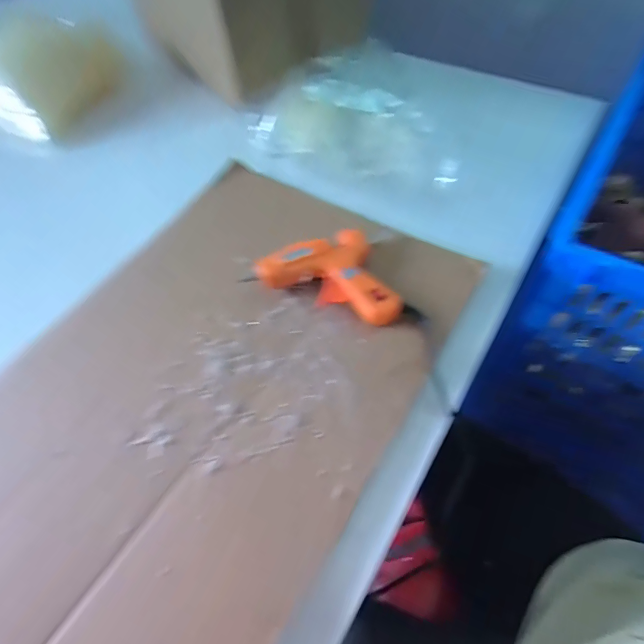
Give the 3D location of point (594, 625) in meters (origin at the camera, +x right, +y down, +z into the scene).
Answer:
(0.227, 0.253, 0.337)

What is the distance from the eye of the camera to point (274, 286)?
404mm

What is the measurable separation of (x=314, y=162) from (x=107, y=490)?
1.433 feet

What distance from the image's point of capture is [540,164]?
0.80 m

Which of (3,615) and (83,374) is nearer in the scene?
(3,615)

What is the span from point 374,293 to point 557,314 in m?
0.26

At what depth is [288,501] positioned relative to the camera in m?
0.31

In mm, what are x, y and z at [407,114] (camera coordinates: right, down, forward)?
(111, -268, 523)

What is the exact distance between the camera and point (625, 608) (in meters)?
0.34

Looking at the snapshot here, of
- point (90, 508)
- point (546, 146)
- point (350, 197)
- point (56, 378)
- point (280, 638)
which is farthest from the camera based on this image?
point (546, 146)

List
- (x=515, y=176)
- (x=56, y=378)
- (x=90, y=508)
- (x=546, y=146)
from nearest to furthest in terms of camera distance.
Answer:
(x=90, y=508) → (x=56, y=378) → (x=546, y=146) → (x=515, y=176)

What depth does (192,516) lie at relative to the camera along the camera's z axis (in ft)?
1.01

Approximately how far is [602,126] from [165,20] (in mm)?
732

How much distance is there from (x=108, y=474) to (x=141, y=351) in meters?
0.12

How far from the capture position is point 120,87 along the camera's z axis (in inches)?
26.74

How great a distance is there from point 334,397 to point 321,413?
0.02 metres

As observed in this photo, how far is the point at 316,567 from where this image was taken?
0.29 m

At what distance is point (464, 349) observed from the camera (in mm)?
370

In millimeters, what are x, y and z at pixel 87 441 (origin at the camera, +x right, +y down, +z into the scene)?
(-200, 102, 345)

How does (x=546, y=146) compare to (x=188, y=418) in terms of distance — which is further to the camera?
(x=546, y=146)

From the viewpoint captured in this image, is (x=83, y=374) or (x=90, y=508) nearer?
(x=90, y=508)

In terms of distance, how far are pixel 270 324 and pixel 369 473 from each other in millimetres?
167

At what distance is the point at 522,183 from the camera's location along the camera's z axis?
33.74 inches
